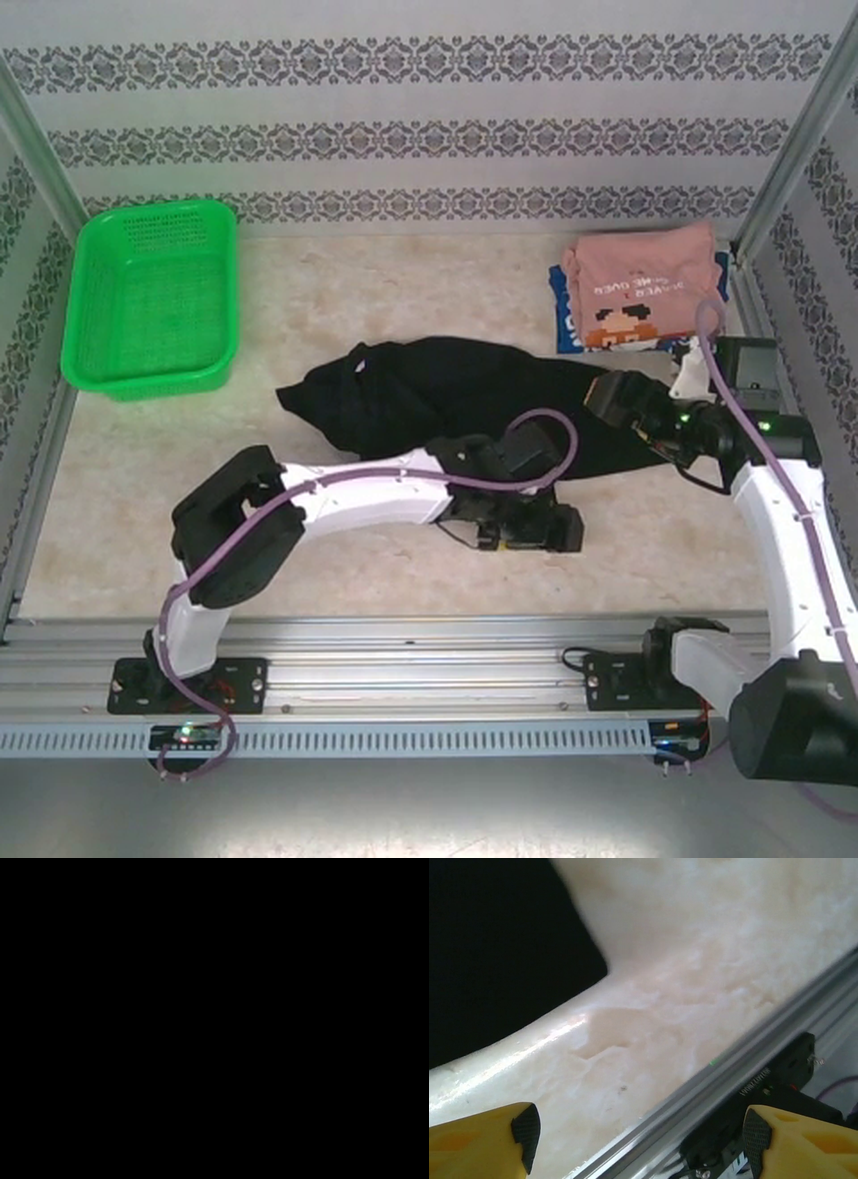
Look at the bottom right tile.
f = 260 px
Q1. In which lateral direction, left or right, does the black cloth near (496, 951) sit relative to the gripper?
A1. left

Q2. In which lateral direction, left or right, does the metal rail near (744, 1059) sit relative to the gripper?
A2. right

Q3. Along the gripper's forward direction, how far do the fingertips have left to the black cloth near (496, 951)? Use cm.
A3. 4.1

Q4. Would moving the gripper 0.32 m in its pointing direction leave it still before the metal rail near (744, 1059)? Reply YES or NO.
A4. NO

